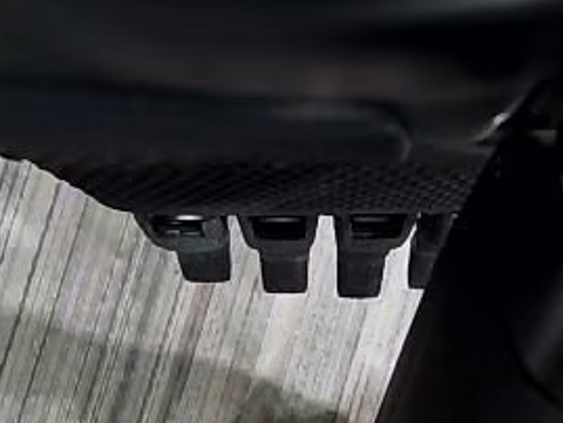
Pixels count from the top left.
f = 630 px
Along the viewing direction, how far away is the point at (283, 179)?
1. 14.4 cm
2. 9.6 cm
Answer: 2
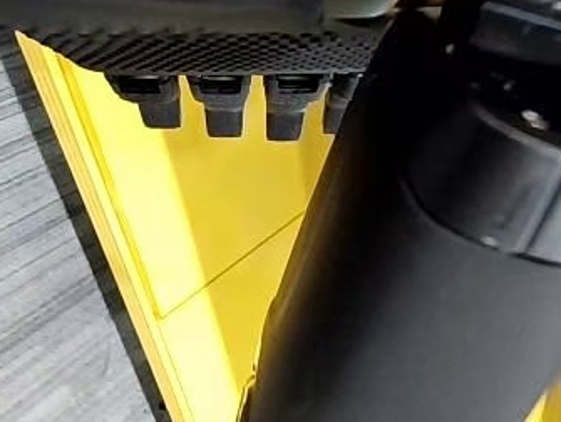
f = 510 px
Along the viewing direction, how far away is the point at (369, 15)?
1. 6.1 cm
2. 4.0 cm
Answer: 1
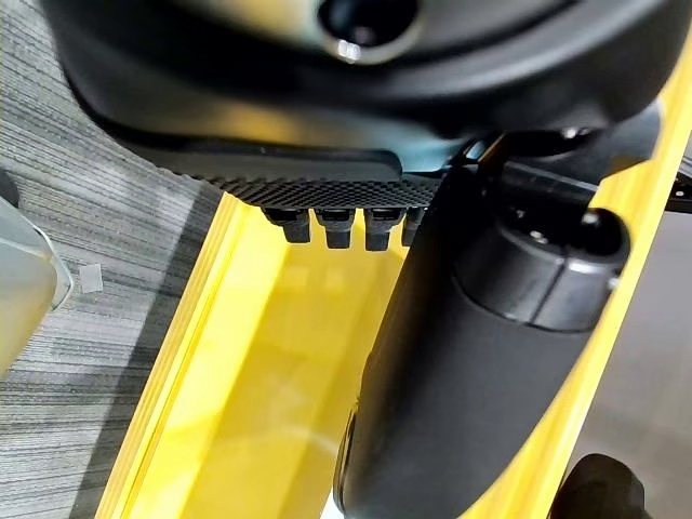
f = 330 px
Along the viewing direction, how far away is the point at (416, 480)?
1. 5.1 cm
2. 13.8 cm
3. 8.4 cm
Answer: 3
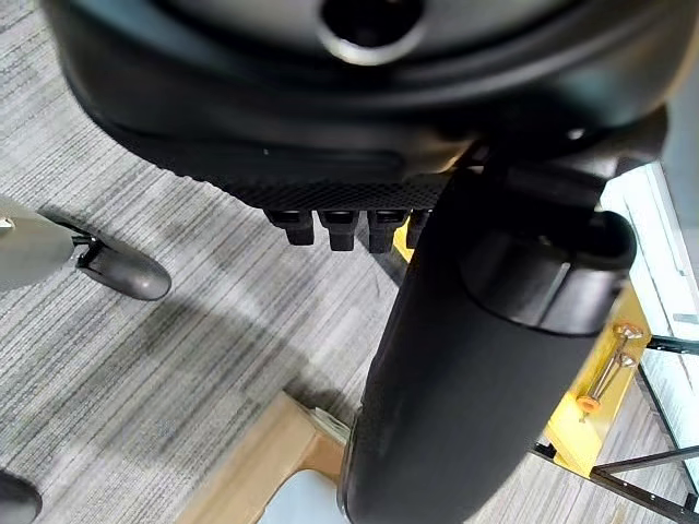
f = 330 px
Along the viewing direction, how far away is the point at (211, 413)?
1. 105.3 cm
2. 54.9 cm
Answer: 2
